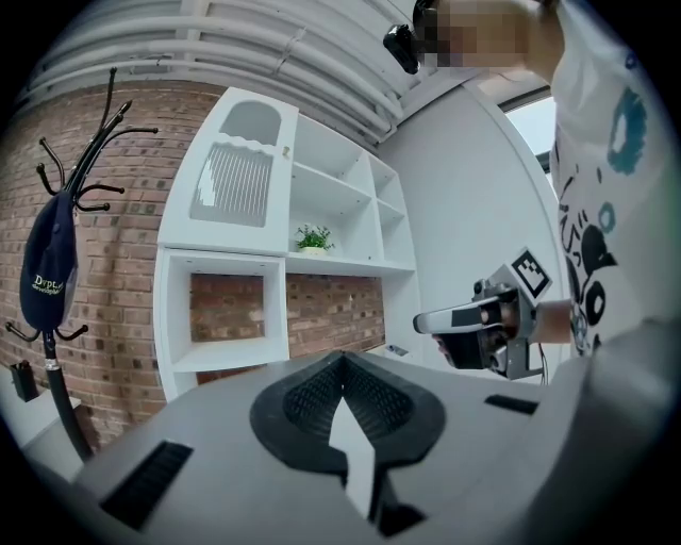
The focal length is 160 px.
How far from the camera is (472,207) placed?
0.831 metres

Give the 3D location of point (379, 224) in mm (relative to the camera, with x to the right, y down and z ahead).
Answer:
(175, -211, 694)

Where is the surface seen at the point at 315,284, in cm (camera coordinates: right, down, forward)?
(-12.4, 6.9, 79.5)

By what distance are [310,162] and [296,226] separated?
1.375ft

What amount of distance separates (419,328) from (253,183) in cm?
48.6

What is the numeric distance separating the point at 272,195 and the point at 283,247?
0.150 metres

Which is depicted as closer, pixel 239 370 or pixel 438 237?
pixel 239 370

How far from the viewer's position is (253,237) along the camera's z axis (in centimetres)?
34.8

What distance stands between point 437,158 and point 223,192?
1430mm

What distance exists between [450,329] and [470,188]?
118.2 cm

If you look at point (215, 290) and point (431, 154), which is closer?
point (215, 290)

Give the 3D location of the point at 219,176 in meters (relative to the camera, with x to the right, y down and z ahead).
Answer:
(-0.308, -0.243, 0.318)

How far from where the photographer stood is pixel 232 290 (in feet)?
1.840

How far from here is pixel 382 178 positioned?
95.1cm

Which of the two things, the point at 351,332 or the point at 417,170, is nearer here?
the point at 351,332

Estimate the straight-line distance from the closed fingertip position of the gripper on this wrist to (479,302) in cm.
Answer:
15.5

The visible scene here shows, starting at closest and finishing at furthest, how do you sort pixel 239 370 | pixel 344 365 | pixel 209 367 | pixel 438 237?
pixel 344 365 < pixel 209 367 < pixel 239 370 < pixel 438 237

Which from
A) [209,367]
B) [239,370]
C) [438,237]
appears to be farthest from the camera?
[438,237]

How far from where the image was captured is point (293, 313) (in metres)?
0.702

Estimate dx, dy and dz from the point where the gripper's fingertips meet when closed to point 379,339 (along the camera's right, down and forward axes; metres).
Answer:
(0.254, 0.404, 0.904)

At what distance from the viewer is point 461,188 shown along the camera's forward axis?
2.901ft

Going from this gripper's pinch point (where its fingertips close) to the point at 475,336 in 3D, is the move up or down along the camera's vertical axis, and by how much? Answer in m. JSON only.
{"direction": "down", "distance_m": 0.036}

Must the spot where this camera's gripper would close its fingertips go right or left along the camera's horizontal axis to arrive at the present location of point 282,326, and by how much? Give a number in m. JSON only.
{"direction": "left", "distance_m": 0.150}

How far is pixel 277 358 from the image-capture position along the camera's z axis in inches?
13.89

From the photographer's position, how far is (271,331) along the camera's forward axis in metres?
0.457

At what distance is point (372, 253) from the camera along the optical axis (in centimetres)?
68.8

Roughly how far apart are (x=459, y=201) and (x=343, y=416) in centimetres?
133.2
